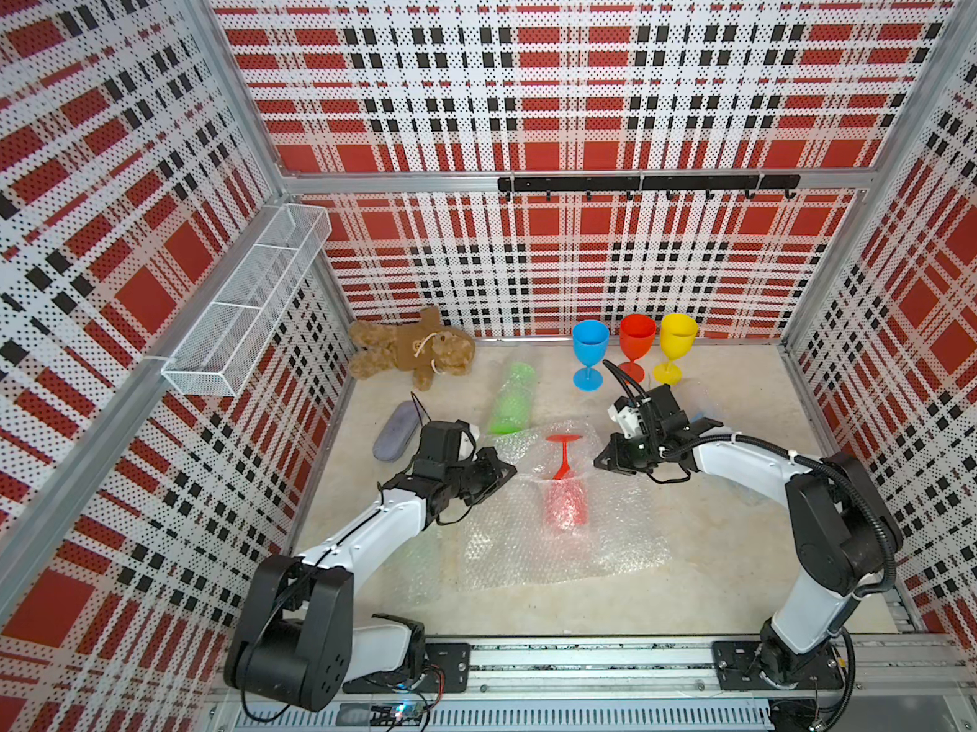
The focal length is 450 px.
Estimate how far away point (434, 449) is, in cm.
69.2
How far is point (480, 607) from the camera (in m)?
0.815
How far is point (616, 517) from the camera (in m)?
0.887
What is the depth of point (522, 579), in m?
0.803
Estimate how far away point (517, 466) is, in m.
0.880
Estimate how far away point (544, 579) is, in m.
0.828
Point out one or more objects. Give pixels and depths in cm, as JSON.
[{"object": "blue wine glass", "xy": [588, 379], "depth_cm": 114.6}, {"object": "wrapped yellow glass", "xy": [675, 344], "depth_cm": 105.3}, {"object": "wrapped pale green glass", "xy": [419, 559], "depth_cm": 78.7}]
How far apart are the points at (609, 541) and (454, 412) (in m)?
0.467
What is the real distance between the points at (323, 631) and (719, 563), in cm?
70.1
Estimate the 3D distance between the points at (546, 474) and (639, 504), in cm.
19.3
